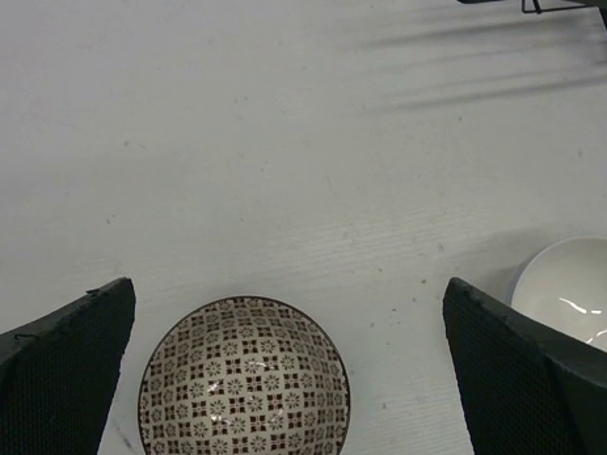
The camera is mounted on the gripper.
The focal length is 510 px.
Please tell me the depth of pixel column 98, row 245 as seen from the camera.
It's about 36.2 centimetres away.

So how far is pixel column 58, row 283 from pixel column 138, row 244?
6.0 centimetres or so.

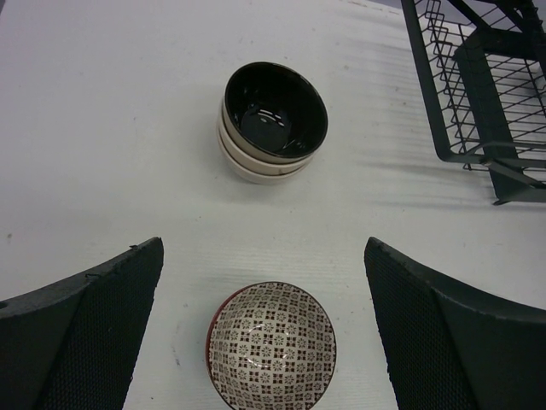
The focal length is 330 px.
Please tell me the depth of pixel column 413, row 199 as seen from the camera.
It's about 47.7 centimetres away.

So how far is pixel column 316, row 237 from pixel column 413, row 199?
16.5 centimetres or so.

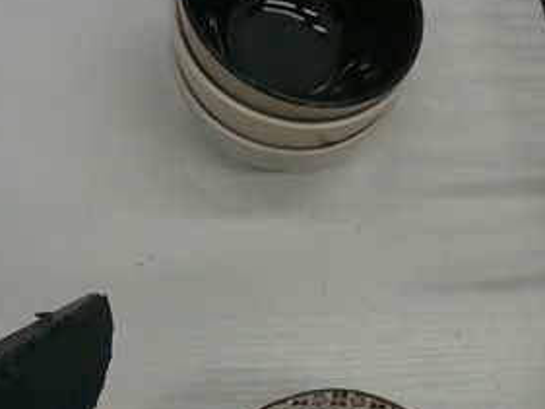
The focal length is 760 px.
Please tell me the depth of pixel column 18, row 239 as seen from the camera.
It's about 39.1 centimetres away.

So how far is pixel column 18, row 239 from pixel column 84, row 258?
3.3 centimetres or so.

